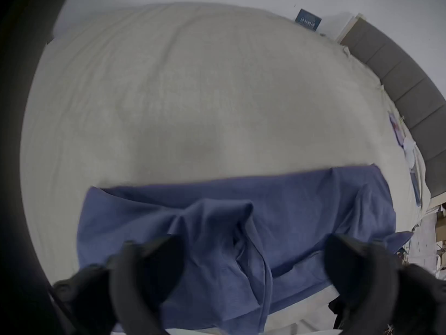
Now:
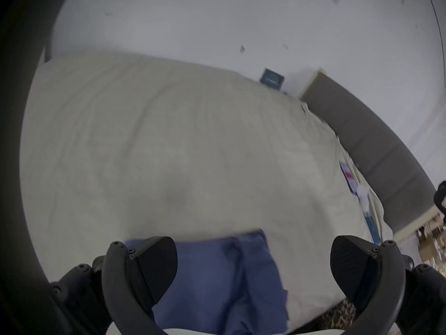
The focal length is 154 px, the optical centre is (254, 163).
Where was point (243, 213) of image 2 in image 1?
[308, 143]
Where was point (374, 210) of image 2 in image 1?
[417, 167]
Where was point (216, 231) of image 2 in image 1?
[280, 163]
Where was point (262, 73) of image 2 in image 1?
[297, 13]
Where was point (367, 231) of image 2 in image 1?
[412, 188]
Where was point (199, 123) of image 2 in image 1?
[241, 46]
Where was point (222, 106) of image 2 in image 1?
[263, 35]
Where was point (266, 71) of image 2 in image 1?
[302, 11]
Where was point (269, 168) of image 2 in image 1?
[326, 100]
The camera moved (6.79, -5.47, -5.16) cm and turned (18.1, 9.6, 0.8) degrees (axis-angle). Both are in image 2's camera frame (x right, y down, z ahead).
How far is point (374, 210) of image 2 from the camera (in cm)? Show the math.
In image 1: (417, 167)
Lens distortion: too large to triangulate
Depth ≈ 52.3 cm
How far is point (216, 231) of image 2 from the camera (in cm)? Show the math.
In image 1: (280, 163)
Lens distortion: too large to triangulate
Depth ≈ 24.9 cm
